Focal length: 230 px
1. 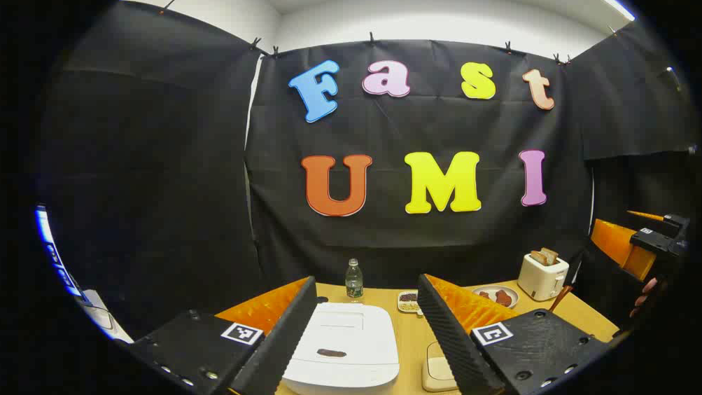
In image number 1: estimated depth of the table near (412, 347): 439 mm
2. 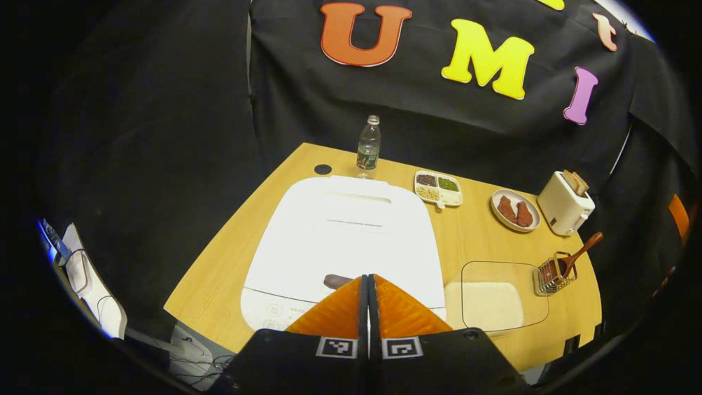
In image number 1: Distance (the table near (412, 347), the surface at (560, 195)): 942 mm
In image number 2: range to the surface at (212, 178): 734 mm
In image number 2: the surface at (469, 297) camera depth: 337 mm
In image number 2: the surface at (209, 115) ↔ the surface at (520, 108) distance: 1111 mm
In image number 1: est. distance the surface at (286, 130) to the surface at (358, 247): 670 mm
